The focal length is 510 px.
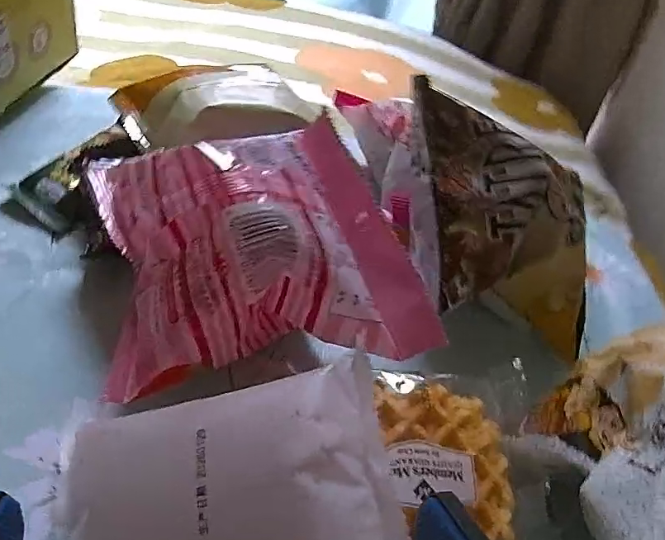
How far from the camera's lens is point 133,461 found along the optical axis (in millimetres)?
119

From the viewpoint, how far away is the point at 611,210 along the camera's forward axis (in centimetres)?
77.7

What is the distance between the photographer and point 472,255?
8.34 inches

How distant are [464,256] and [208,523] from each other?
151 mm

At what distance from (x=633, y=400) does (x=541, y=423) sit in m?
0.038

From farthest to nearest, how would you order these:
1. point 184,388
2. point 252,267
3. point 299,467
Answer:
point 184,388, point 252,267, point 299,467

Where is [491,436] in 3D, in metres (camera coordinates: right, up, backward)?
(0.060, -0.057, -0.173)

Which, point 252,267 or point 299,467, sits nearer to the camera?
point 299,467

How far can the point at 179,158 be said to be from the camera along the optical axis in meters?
0.173

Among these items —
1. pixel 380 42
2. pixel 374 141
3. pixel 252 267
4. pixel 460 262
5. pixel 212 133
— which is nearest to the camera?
pixel 252 267

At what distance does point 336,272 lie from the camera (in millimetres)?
170

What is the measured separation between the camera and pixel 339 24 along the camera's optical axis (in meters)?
1.054

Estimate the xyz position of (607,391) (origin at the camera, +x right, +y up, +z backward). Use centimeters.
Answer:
(10.7, -4.0, -17.0)

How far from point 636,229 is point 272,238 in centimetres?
108.4

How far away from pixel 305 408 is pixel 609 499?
10.0 centimetres

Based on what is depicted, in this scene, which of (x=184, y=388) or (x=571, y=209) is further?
(x=571, y=209)

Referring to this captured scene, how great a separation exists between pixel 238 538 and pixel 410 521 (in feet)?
0.184

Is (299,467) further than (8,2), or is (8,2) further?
(8,2)

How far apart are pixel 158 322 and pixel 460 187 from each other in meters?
0.143

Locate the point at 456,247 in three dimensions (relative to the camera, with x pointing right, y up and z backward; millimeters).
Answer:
(54, 11, -215)

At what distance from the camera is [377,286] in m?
0.186

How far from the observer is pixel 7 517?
8.1 cm

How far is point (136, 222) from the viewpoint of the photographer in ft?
0.595
